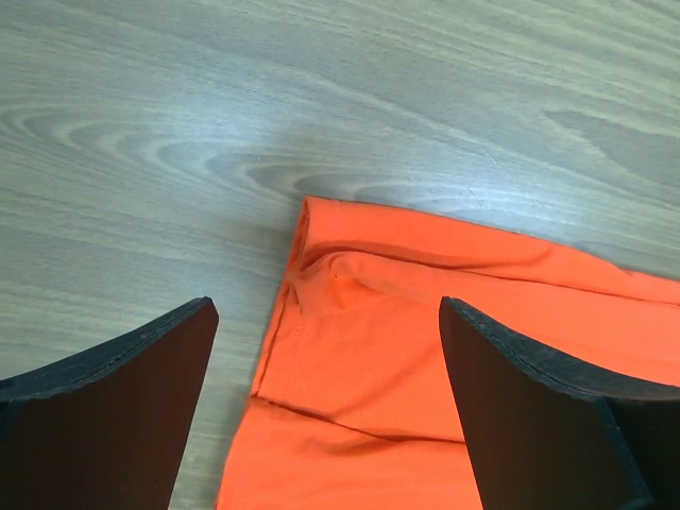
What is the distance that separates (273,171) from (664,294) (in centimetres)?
28.4

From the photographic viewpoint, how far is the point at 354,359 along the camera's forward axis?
0.271 meters

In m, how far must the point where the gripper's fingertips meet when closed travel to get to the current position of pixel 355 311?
0.116

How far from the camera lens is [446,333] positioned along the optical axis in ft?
0.468

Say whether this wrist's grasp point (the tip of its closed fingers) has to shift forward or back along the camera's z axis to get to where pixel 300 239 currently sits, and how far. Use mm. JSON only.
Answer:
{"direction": "forward", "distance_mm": 97}

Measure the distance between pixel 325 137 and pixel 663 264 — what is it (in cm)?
25.2

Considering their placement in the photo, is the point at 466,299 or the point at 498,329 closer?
the point at 498,329

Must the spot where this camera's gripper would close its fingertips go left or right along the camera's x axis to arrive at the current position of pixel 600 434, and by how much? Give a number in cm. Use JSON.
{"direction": "right", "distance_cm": 4.2}

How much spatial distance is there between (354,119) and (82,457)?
209 mm

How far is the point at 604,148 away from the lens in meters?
0.264

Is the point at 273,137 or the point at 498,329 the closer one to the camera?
the point at 498,329

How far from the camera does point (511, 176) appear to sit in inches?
10.23

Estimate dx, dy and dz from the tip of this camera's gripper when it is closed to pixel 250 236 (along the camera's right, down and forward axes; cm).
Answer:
(-4.9, -3.1, 9.6)

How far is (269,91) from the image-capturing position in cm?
22.9

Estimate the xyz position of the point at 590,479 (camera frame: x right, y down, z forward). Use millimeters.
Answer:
(38, 34, 64)

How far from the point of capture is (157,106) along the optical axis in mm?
223

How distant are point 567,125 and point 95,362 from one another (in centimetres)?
27.9

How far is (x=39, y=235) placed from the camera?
228 millimetres

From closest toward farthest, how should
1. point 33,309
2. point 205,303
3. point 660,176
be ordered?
point 205,303 < point 33,309 < point 660,176

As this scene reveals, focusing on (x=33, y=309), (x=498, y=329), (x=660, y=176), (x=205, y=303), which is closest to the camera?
(x=498, y=329)

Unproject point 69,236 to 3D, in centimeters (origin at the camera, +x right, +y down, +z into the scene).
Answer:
(-15.3, -1.4, 23.0)

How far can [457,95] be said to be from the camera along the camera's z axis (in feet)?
0.801

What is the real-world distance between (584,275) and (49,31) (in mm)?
342

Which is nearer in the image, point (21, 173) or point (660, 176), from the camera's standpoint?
point (21, 173)

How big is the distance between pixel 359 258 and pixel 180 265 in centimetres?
10.5

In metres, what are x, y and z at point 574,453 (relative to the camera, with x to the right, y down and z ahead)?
(0.036, 0.030, 0.065)

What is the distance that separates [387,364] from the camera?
0.275 m
